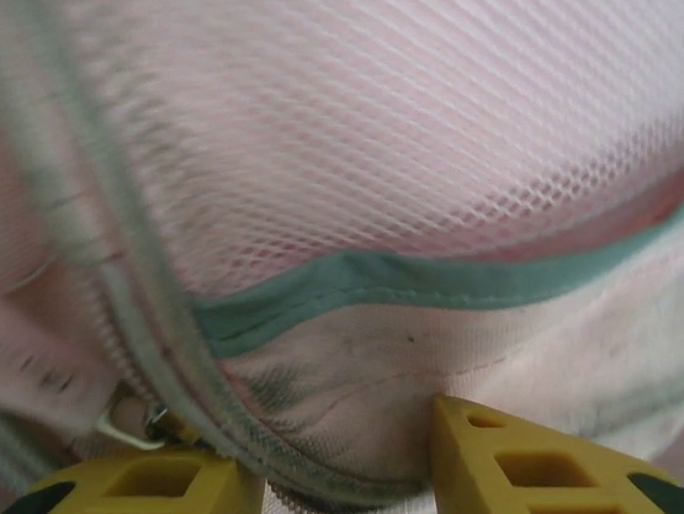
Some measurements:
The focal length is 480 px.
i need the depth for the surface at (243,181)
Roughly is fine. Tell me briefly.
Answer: Around 58 millimeters.
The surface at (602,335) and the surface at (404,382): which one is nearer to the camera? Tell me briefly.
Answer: The surface at (404,382) is closer.
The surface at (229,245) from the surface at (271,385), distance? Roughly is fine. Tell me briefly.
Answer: approx 25 millimeters
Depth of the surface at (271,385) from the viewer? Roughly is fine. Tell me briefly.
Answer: Roughly 73 millimeters from the viewpoint.
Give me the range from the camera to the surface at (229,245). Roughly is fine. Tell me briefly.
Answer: About 61 millimeters.
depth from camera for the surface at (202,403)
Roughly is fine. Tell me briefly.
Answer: I'd estimate 69 millimeters.
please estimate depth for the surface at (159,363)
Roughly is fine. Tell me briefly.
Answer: It's roughly 65 millimeters from the lens.
